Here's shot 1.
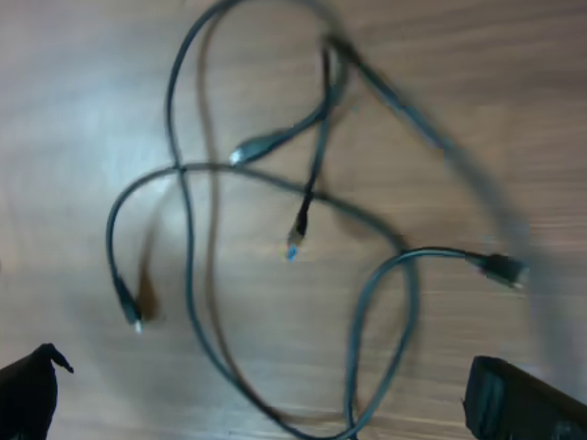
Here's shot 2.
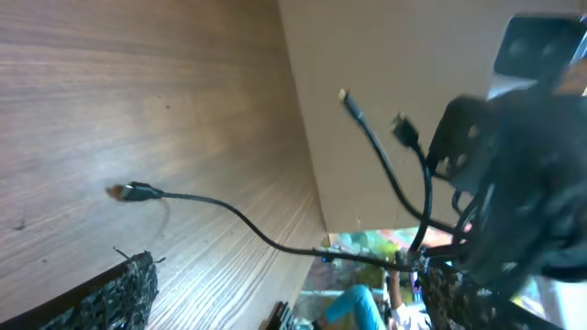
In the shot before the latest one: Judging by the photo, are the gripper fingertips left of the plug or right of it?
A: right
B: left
B
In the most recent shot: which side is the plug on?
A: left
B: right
A
